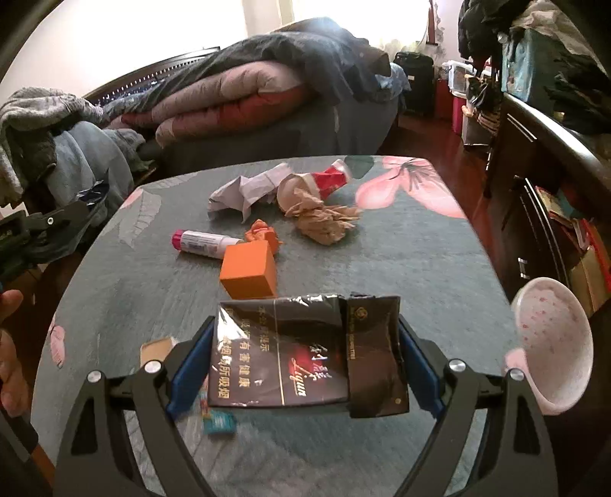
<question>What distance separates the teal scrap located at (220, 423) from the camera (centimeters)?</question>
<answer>roughly 11.4 centimeters</answer>
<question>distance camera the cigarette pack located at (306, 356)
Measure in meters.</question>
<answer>roughly 0.085 meters</answer>
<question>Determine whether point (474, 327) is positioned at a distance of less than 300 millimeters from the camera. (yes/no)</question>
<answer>yes</answer>
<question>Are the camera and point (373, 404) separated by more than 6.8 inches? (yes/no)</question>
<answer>no</answer>
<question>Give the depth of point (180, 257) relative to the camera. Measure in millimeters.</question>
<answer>roughly 235 millimeters</answer>
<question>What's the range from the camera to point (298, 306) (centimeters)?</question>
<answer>roughly 9.7 centimeters</answer>
